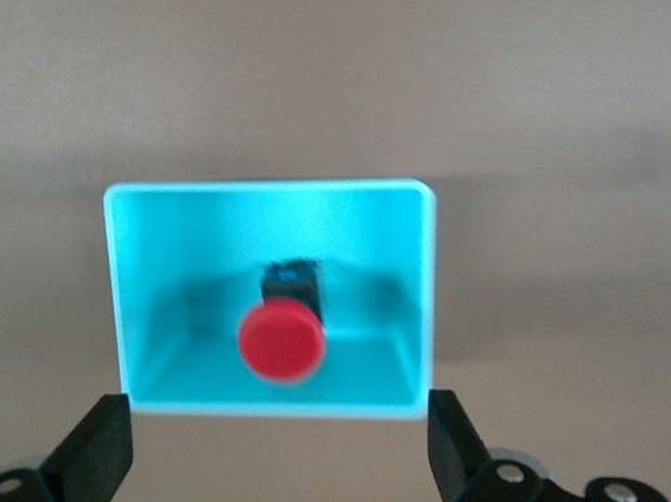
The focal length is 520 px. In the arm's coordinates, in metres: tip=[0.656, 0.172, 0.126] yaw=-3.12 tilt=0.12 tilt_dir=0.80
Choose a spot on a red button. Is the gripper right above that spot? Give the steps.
Red button: pixel (281, 337)
Where the gripper would land: (301, 333)
Gap right in the image ≈ -0.009 m
Gap up in the image ≈ -0.002 m
Image right, in the arm's axes = (cos(yaw), sin(yaw)) = (cos(-3.12), sin(-3.12)) = (-1.000, -0.022)
Image up, in the arm's axes = (-sin(yaw), cos(yaw)) = (0.022, -1.000)
Move = gap right · image right + gap up · image up = -0.009 · (-1.000, -0.022) + (-0.002) · (0.022, -1.000) = (0.009, 0.002) m
Goal = tip + move = (0.656, 0.172) + (0.009, 0.002) = (0.665, 0.174) m
Distance to move = √(0.009² + 0.002²) = 0.009 m
Lined up (within 0.02 m)? 0.009 < 0.02, so yes
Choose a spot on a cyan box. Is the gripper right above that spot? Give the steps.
Cyan box: pixel (191, 245)
Where the gripper would land: (301, 333)
Gap right in the image ≈ -0.073 m
Gap up in the image ≈ 0.020 m
Image right, in the arm's axes = (cos(yaw), sin(yaw)) = (cos(-3.12), sin(-3.12)) = (-1.000, -0.022)
Image up, in the arm's axes = (-sin(yaw), cos(yaw)) = (0.022, -1.000)
Move = gap right · image right + gap up · image up = -0.073 · (-1.000, -0.022) + 0.020 · (0.022, -1.000) = (0.073, -0.018) m
Goal = tip + move = (0.656, 0.172) + (0.073, -0.018) = (0.729, 0.154) m
Distance to move = √(0.073² + (-0.018)²) = 0.075 m
Lined up (within 0.02 m)? 0.075 ≥ 0.02, so no
